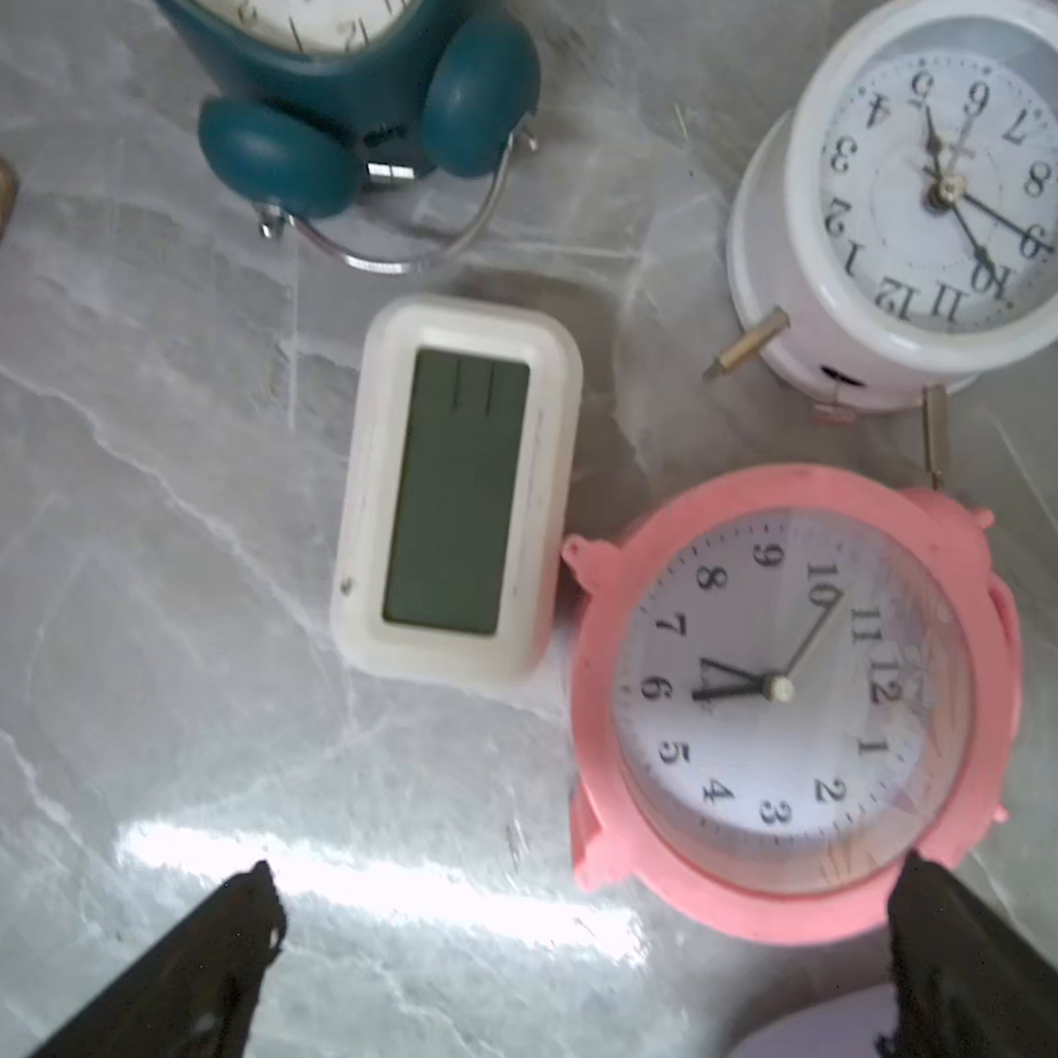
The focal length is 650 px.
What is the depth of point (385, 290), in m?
0.191
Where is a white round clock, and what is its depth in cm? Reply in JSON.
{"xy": [940, 189], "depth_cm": 15.2}
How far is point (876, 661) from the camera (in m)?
0.166
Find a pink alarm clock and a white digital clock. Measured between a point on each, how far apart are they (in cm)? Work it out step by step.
Pink alarm clock: at (787, 705), depth ≈ 16.6 cm
White digital clock: at (457, 491), depth ≈ 16.1 cm
Difference across the image ≈ 9.7 cm
Depth difference = 16.6 − 16.1 = 0.5 cm
Distance = √(difference across the image² + depth difference²) = √(9.7² + 0.5²) = 9.7 cm
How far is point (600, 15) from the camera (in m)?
0.193
